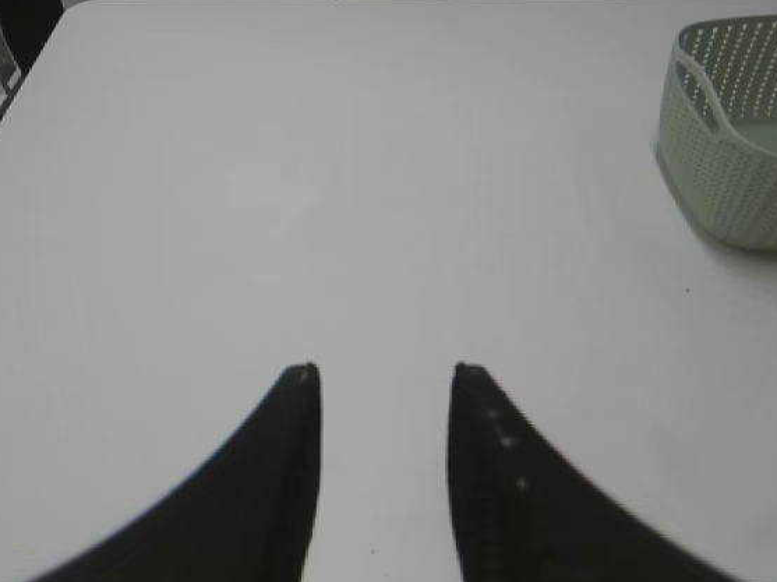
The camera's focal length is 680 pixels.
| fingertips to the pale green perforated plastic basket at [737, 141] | 343 mm |
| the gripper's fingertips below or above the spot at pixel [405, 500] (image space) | above |
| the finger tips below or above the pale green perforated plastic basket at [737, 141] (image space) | below |
